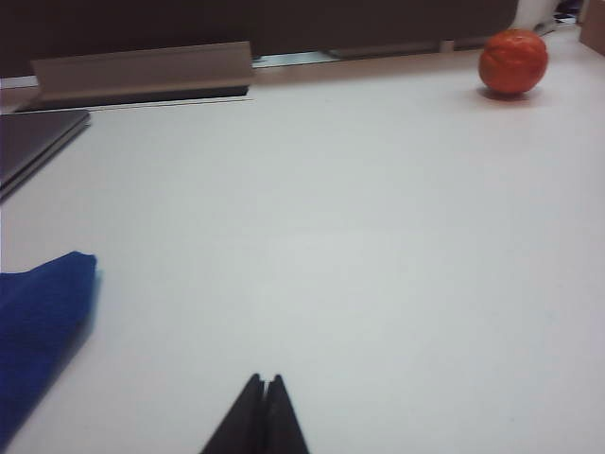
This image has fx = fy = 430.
Question: Between the spot at pixel (505, 33) and the spot at pixel (494, 303), what's the distance in metres?
Answer: 0.398 m

Question: what is distance of the spot at pixel (505, 33) to the camera
Measure in metres.
Answer: 0.526 m

Question: What's the additional depth of the spot at pixel (534, 189) compared with the spot at pixel (133, 376) in metres?
Answer: 0.119 m

Question: Tell me the depth offset from the spot at pixel (543, 424) to the spot at pixel (494, 303). Measure in metres.
Answer: 0.064 m

Question: What is the true 3D distance from the spot at pixel (133, 376) to the spot at pixel (534, 189) in metres?
Answer: 0.342 m

Question: Is the spot at pixel (384, 408) at less than 0.4 m from the camera? Return a boolean.
Answer: true

Question: distance from camera to the spot at pixel (110, 55) in metres?
Answer: 0.708 m

Question: How much distance lies between the spot at pixel (384, 408) and the spot at pixel (110, 55), point to point in metres?
Answer: 0.712 m

